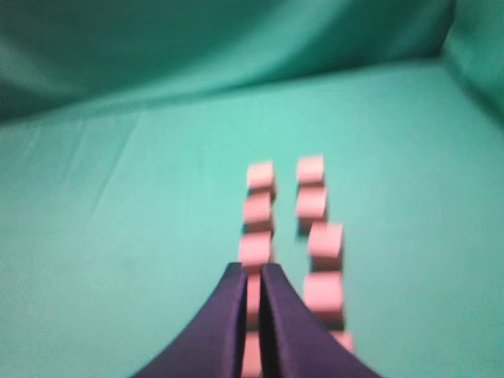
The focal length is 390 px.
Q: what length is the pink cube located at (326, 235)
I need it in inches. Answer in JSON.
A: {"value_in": 1.8}
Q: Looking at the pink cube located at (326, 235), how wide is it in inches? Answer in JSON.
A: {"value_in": 1.2}
